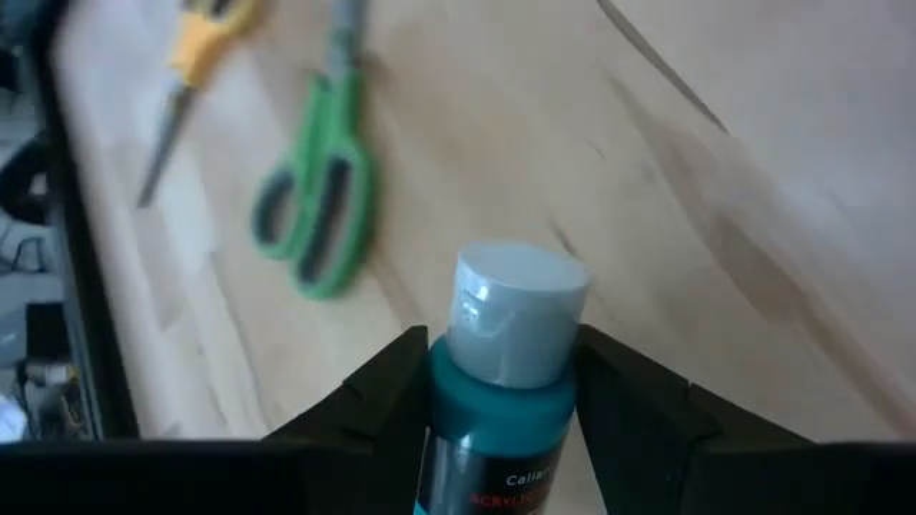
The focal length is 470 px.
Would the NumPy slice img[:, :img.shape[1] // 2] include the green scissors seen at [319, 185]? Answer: Yes.
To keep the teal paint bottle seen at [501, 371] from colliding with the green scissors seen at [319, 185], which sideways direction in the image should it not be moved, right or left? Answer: Left.
